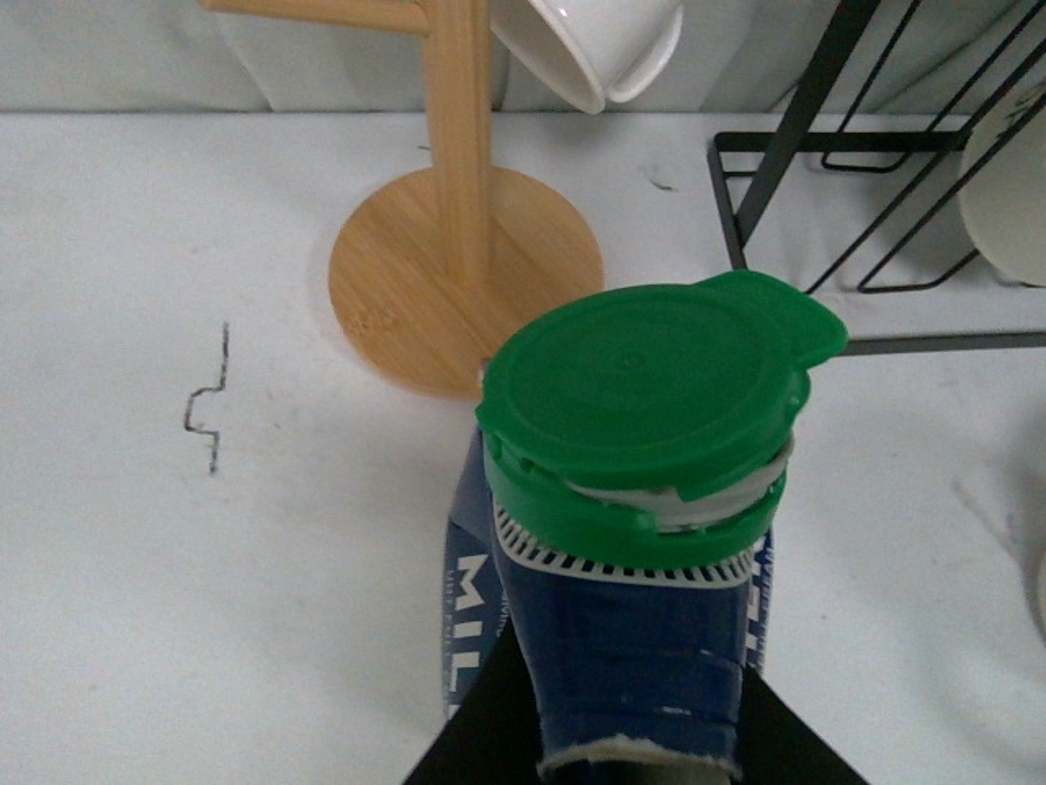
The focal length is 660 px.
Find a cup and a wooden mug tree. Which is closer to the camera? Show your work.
Cup: pixel (597, 53), depth ~ 19.0 cm
Wooden mug tree: pixel (466, 246), depth ~ 26.4 cm
Comparison: 19.0 < 26.4
Closer to the camera: cup
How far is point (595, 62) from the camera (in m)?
0.191
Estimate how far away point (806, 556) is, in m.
0.269
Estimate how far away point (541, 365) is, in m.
0.071
